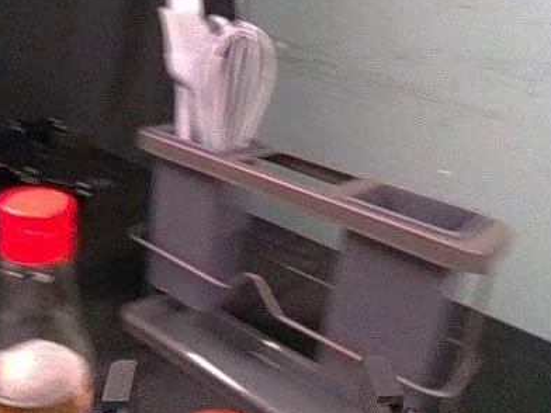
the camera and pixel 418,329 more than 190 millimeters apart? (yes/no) yes
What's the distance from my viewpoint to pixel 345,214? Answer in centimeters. About 29.8 centimeters from the camera.
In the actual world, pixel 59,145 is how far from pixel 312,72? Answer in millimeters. Looks like 537 millimeters.
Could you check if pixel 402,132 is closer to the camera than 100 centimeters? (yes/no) yes
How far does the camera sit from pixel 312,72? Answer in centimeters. I'd estimate 92.3 centimeters.
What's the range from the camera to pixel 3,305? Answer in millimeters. 216 millimeters, roughly.
